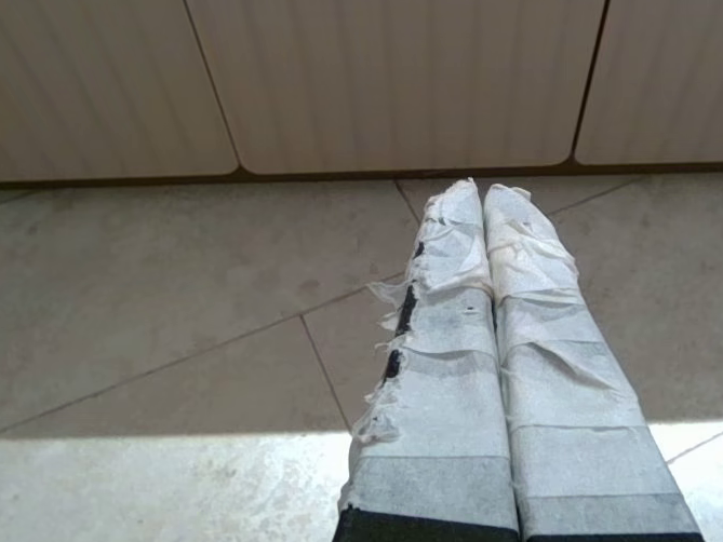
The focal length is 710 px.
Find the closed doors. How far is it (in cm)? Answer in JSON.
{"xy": [390, 5], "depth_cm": 71.1}
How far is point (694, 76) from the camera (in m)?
0.802
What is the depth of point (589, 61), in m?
0.780
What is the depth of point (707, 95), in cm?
82.8
